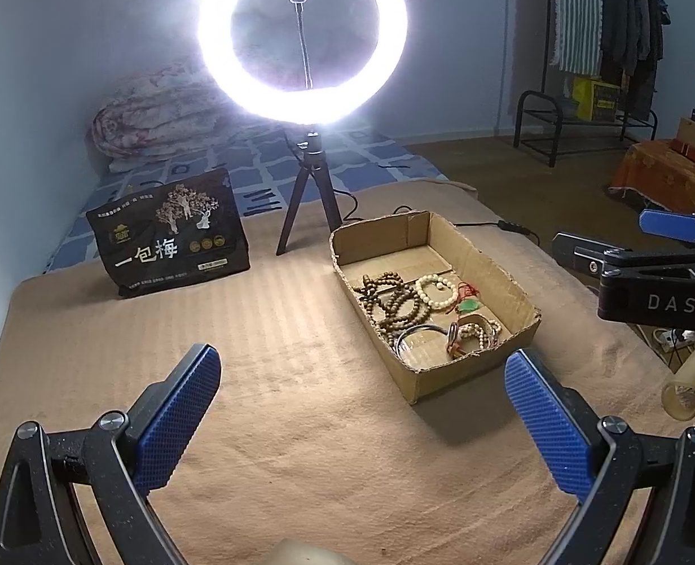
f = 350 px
As the crow flies, the tan blanket at pixel (257, 334) to the surface at (237, 535) is 0.25m.
Along the camera's viewing axis, the surface at (599, 311) is 0.11m out.
The distance between the lens and the surface at (401, 301) is 0.45m.
distance from the surface at (469, 506) to the surface at (401, 301) is roughly 0.27m
In this image, the depth of the tan blanket at pixel (257, 334) is roughly 0.43m.
The surface at (383, 30) is at a depth of 0.35m.
The distance from the camera to the surface at (469, 506) is 0.25m.
Looking at the surface at (213, 288) and the surface at (237, 535), the camera sits closer to the surface at (237, 535).
